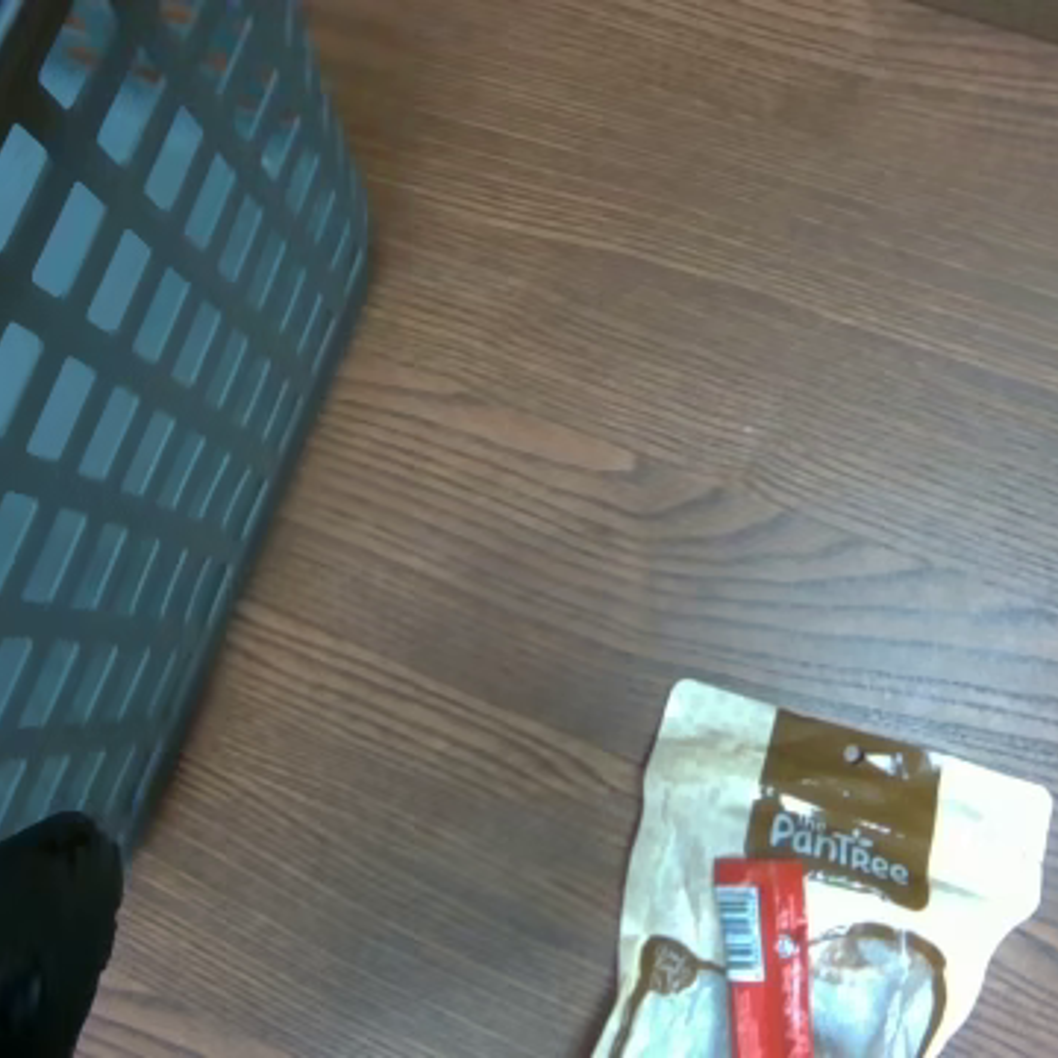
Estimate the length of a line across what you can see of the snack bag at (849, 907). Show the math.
Physical size ≈ 14.5 cm
Endpoints: (629, 866), (1004, 936)
Size in the image = √((1004 − 629)² + (936 − 866)²) = 381 px
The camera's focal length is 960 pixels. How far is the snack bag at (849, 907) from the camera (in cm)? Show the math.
Distance = focal length × physical size ÷ size in the image = 960 × 14.5 ÷ 381 = 36.5 cm
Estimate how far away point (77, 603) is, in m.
0.279
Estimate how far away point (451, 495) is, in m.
0.421
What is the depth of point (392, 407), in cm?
43.1
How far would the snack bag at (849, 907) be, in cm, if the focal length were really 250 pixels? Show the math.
Distance = focal length × physical size ÷ size in the image = 250 × 14.5 ÷ 381 = 9.5 cm
